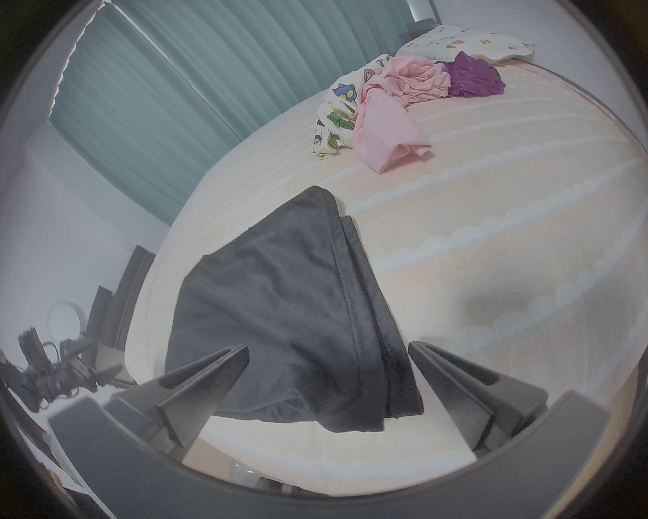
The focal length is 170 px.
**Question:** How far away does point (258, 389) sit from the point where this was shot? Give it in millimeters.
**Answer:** Approximately 119 mm.

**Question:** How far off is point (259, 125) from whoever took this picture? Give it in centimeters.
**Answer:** The depth is 120.4 cm.

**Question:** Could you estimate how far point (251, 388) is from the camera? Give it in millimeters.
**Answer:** I'd say 123 mm.

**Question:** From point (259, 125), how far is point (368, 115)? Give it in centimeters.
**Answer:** Best guess: 149.8 cm.

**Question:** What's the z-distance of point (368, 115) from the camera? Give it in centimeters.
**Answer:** Looks like 19.5 cm.

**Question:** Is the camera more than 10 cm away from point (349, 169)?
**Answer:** yep

